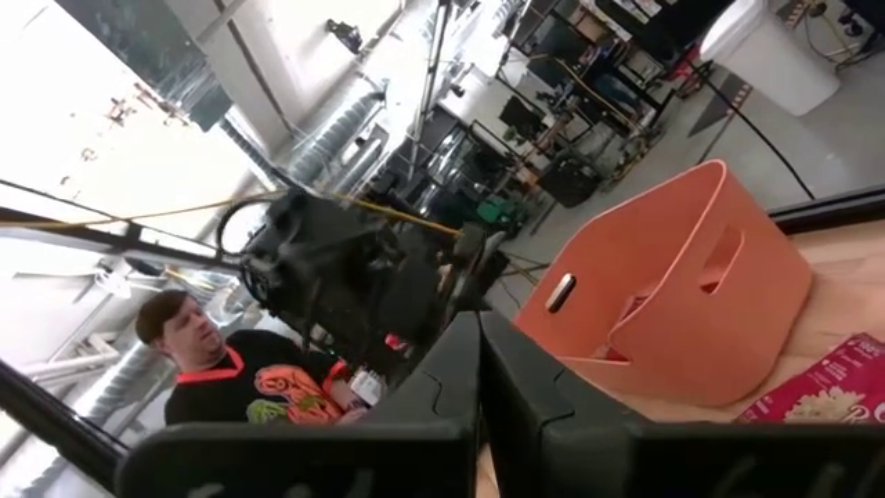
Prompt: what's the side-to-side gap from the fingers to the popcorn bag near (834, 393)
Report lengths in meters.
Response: Something like 0.237 meters right.

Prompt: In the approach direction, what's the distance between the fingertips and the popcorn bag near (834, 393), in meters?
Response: The popcorn bag near (834, 393): 0.133 meters.

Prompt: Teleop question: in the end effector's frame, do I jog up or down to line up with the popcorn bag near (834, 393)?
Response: Move down.

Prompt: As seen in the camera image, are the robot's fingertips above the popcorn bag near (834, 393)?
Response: Yes.

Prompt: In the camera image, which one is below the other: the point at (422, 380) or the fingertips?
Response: The point at (422, 380) appears below the fingertips in the camera image.

